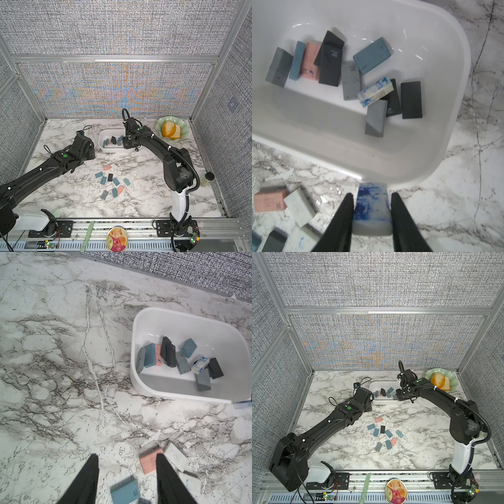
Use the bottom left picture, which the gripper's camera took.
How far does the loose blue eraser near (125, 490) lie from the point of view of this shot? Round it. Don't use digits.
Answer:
twenty-two centimetres
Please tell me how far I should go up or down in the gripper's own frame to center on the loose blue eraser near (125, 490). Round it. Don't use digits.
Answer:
down sixteen centimetres
